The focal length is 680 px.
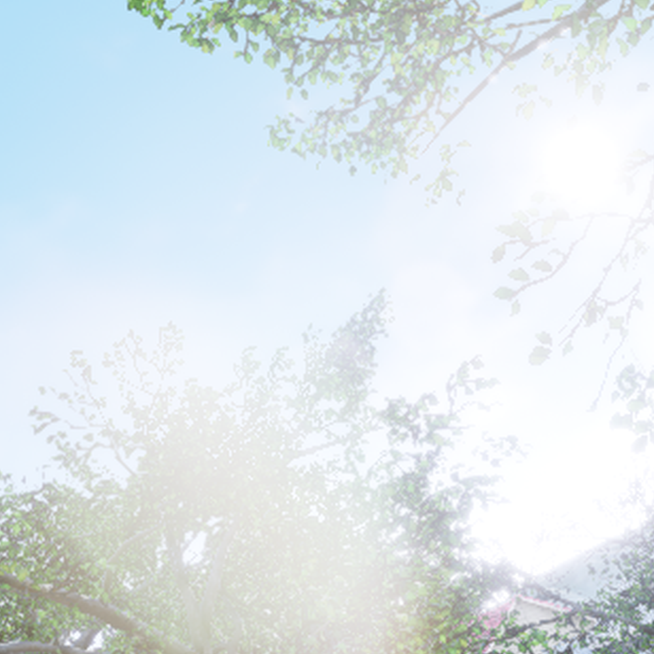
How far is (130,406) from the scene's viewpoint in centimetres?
1403

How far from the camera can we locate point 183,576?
1327 centimetres

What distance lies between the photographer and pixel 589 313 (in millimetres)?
4577

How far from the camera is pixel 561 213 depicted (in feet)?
15.7

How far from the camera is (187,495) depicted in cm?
1102

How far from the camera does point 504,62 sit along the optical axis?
21.4ft

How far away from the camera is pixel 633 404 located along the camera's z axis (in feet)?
15.1

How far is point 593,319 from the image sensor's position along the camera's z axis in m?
4.59
